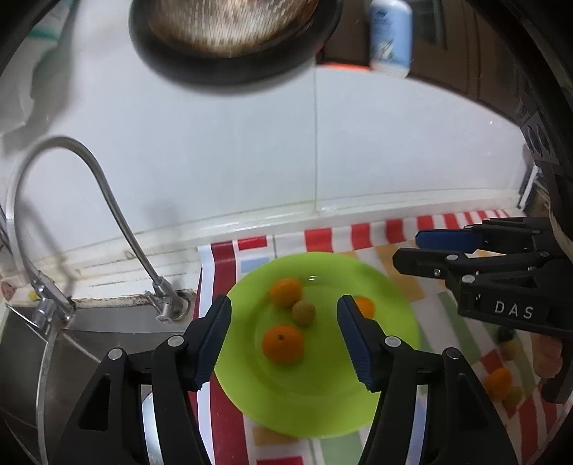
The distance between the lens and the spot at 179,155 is 232 mm.
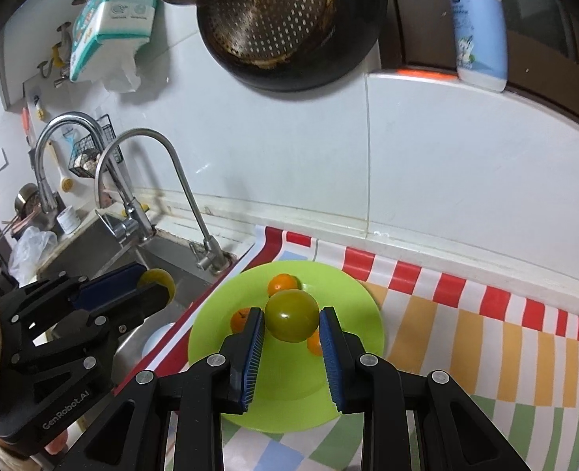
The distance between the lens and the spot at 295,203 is 359 mm.
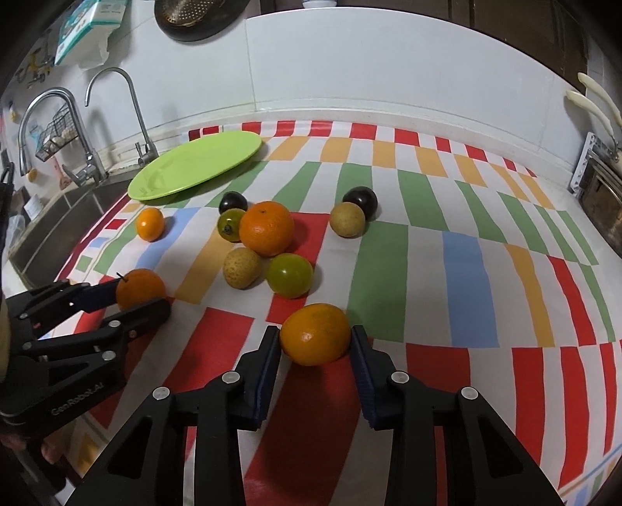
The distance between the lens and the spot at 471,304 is 140 mm.
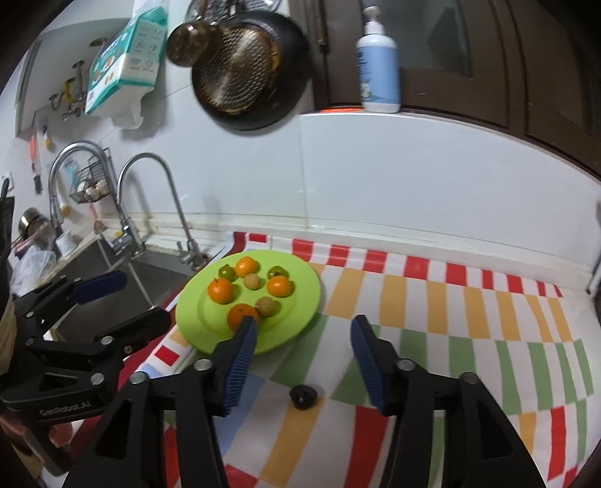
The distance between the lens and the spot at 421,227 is 352 mm.
